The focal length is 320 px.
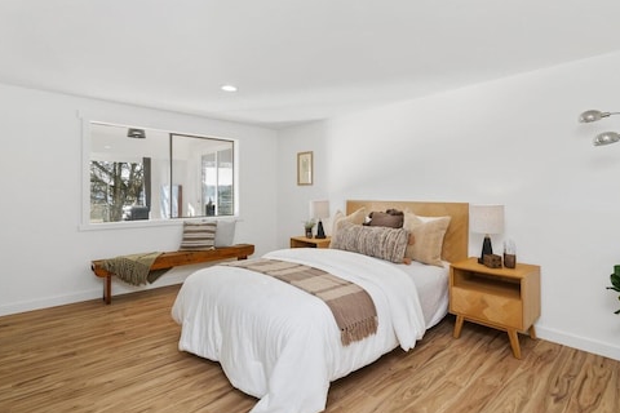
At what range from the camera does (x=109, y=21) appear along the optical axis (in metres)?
2.10

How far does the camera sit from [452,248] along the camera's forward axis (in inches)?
127

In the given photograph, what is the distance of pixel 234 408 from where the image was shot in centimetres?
205

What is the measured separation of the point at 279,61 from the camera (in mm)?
2609

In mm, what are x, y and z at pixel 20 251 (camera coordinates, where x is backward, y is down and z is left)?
(-3717, 440, 2955)

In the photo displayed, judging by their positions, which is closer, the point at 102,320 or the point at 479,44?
the point at 479,44

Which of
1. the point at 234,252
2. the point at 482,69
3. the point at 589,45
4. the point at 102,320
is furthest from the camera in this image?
the point at 234,252

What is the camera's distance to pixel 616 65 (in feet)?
7.21

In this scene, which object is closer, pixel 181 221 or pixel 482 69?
pixel 482 69

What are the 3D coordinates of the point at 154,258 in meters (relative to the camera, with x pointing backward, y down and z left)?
(-4.00, 0.59, 1.76)

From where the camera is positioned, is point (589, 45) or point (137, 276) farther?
point (137, 276)

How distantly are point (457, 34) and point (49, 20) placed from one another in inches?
102

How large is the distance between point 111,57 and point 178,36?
78 cm

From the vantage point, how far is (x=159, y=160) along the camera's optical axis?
489cm

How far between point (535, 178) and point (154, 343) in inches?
140

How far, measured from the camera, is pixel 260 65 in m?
2.71

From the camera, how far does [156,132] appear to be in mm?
4779

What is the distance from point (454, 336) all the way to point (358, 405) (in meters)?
1.28

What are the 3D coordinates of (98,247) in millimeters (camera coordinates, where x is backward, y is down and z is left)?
(-4162, 462, 2461)

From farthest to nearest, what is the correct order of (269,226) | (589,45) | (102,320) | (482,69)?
(269,226) > (102,320) > (482,69) > (589,45)

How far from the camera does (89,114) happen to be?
3979mm

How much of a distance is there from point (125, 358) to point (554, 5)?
12.4 ft

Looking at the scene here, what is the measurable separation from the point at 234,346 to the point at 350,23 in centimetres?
218
